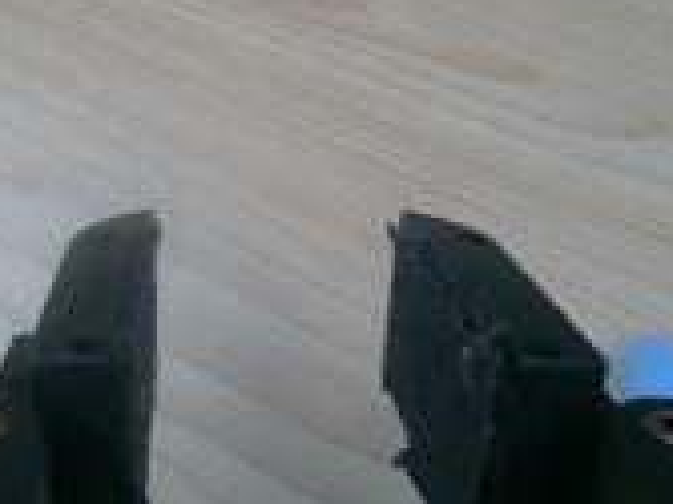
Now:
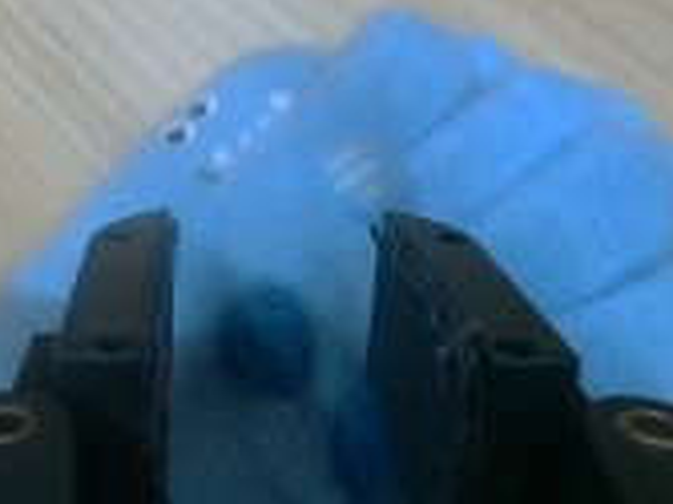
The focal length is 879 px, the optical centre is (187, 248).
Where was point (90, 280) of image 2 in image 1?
on the gripper
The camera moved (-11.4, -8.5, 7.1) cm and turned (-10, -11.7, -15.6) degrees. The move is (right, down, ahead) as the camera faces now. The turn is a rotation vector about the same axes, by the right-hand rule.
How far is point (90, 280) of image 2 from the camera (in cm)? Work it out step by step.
Same point in image 1: it moves with the camera, so can't triangulate
Depth by eye ~ 8.6 cm
